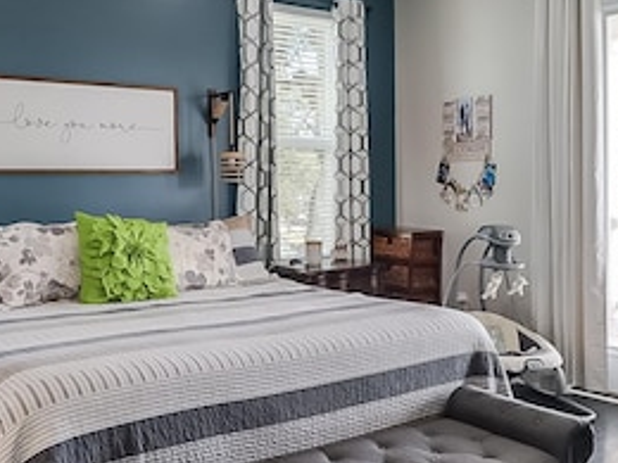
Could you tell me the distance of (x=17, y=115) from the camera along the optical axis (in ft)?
12.5

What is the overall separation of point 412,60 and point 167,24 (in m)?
1.87

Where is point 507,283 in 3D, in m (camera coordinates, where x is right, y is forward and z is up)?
(1.21, 4.72, -0.32)

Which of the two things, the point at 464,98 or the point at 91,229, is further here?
the point at 464,98

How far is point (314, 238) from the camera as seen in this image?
5124 mm

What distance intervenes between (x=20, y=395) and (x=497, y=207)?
3.50m

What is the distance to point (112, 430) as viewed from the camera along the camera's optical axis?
2069 millimetres

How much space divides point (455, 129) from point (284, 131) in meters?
1.15

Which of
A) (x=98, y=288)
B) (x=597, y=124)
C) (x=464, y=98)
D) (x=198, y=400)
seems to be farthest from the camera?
(x=464, y=98)

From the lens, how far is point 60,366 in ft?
6.93

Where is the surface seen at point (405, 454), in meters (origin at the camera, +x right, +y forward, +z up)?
(0.29, 2.37, -0.68)

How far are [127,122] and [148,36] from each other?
52cm

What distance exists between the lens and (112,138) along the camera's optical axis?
414 centimetres

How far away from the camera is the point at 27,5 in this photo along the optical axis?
3.84 meters

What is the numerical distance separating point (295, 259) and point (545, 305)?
4.98ft

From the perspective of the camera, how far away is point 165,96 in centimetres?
434

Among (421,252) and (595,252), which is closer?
(595,252)

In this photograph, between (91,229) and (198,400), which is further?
(91,229)

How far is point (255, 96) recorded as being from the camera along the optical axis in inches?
181

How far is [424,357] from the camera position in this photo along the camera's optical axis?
278 cm

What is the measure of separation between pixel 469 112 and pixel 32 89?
8.99ft

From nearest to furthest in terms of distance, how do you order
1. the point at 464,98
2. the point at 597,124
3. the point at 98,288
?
the point at 98,288
the point at 597,124
the point at 464,98

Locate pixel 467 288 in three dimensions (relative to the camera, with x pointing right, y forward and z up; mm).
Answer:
(1044, 5135, -376)
